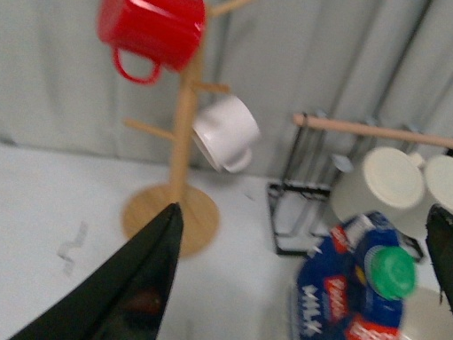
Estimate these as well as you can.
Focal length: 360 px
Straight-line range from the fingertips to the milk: 6.9 inches.
